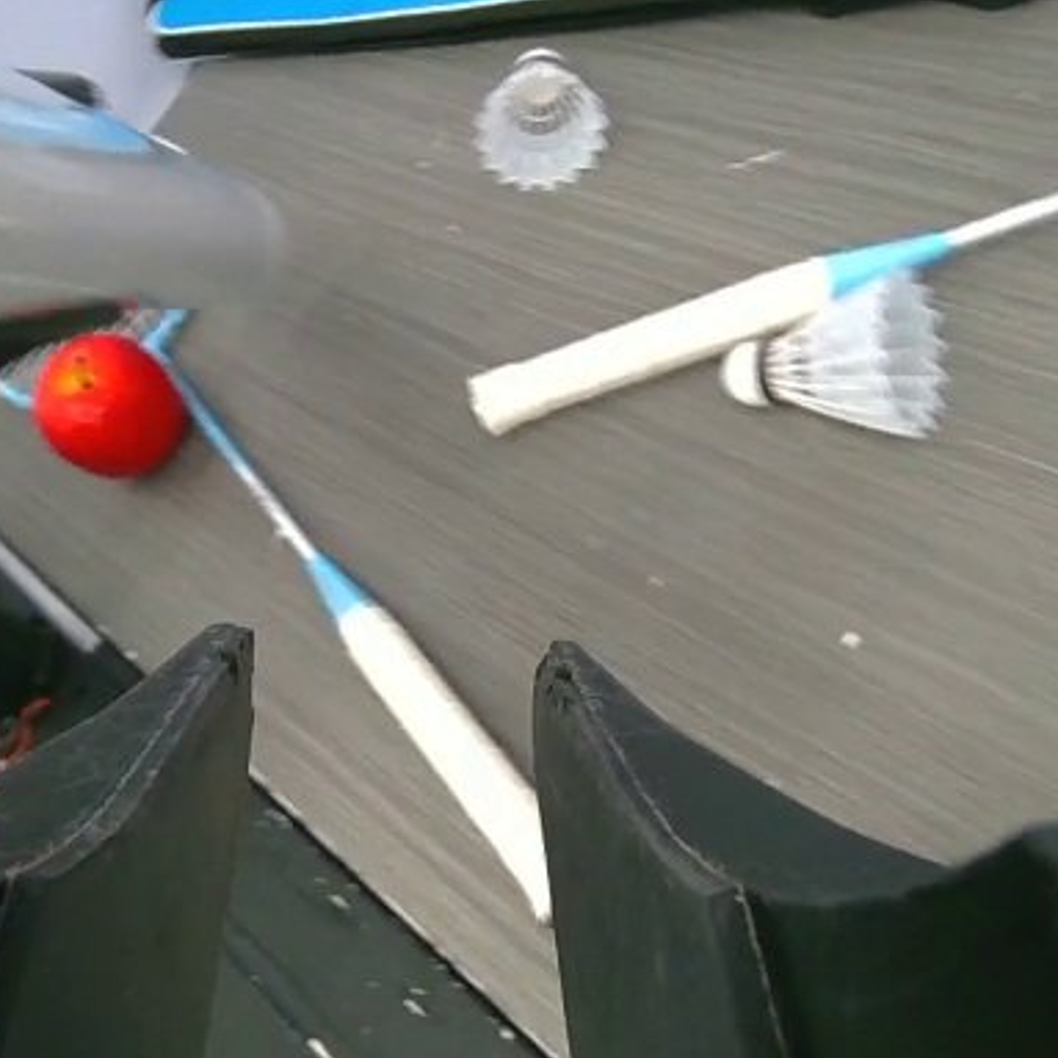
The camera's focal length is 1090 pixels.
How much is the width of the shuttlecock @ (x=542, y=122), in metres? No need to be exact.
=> 0.06 m
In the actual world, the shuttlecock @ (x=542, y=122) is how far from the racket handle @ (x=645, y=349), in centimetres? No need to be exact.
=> 16 cm
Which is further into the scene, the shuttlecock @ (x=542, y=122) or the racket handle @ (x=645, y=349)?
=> The shuttlecock
